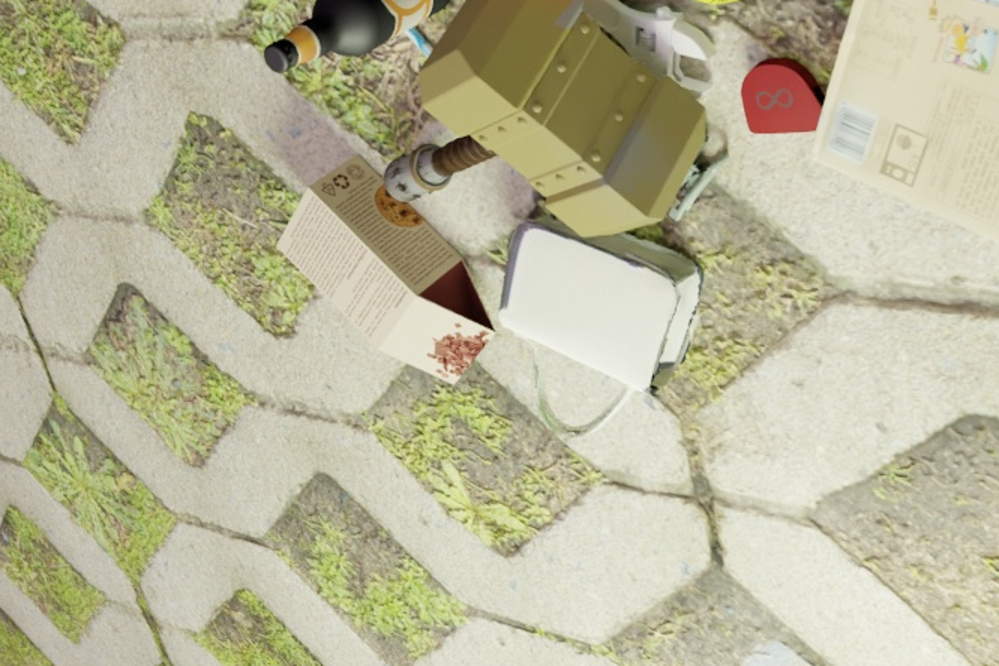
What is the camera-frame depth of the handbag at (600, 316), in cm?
111.4
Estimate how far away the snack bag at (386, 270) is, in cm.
125.1
